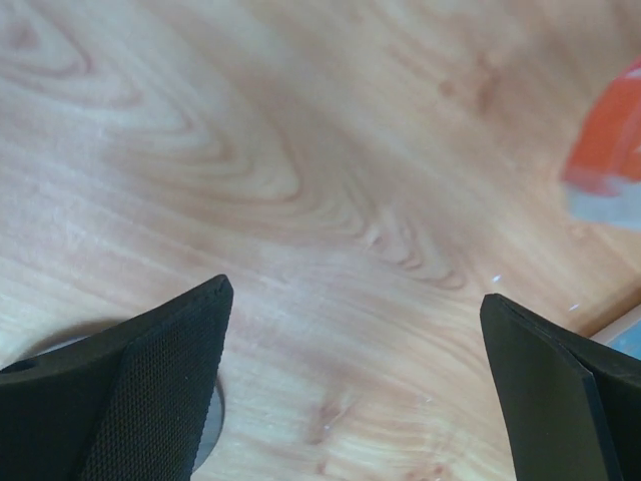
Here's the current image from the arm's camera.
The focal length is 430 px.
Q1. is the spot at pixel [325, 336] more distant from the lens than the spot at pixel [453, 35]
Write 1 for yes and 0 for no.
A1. 1

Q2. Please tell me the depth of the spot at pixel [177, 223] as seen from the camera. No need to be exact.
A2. Close to 18cm.

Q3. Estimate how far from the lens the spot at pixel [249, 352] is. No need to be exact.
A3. Roughly 20cm from the viewpoint.

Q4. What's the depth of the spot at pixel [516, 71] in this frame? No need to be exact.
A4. I'd estimate 19cm.

